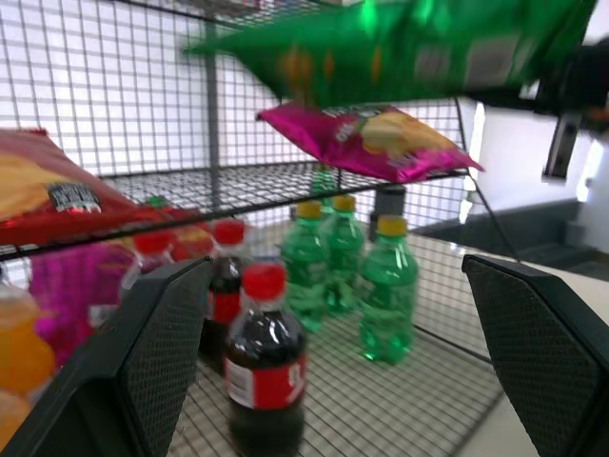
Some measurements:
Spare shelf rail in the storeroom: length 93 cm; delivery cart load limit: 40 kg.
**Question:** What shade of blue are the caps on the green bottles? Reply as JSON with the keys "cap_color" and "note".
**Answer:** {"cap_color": "yellow", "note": "The caps on the green bottles are yellow, not blue."}

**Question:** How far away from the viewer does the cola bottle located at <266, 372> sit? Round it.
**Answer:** 10 in.

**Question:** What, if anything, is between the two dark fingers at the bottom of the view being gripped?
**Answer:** Nothing; the gripper is open

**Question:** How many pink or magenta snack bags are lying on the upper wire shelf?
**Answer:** There is one magenta snack bag on the upper shelf.

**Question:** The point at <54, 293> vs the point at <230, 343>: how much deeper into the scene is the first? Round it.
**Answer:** 5 in.

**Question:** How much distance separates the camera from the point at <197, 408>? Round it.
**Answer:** 13 in.

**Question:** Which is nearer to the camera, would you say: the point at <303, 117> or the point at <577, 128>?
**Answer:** The point at <577, 128>.

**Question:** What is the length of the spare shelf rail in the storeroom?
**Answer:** 93 cm

